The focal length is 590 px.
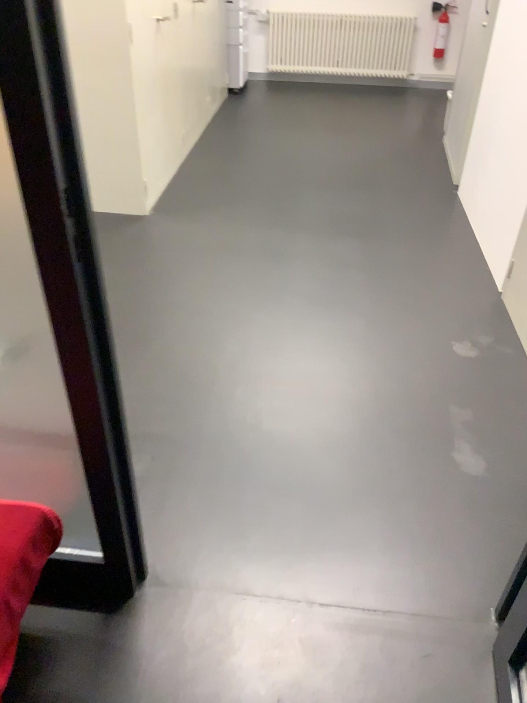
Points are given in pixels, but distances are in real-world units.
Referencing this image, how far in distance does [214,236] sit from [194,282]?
1.68ft

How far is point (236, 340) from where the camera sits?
243cm

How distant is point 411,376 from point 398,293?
0.63 metres

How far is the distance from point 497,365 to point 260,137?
10.2 feet

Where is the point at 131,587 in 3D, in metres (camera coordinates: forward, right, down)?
(1.50, -0.33, 0.62)

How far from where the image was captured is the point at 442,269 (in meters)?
2.98

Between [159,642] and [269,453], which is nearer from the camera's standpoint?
[159,642]

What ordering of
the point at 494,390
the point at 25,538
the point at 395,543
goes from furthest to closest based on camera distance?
1. the point at 494,390
2. the point at 395,543
3. the point at 25,538

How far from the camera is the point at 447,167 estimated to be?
13.4ft

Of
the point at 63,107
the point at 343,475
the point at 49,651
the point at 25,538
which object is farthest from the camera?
the point at 343,475

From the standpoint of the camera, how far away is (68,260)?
0.97 m

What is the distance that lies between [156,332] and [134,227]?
107cm

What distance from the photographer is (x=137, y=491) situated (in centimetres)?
177

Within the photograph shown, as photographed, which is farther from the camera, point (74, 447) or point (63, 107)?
point (74, 447)

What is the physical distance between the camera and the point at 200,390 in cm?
217

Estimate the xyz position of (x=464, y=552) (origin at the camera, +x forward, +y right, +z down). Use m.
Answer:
(1.62, 0.56, 0.57)

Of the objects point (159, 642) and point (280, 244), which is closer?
point (159, 642)

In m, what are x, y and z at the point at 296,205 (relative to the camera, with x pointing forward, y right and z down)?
(3.59, 0.21, -0.84)

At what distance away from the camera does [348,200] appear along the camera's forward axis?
369cm

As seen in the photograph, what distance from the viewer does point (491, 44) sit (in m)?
3.07

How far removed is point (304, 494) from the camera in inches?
70.2

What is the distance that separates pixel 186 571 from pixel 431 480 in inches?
31.4

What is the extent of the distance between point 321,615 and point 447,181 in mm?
3279
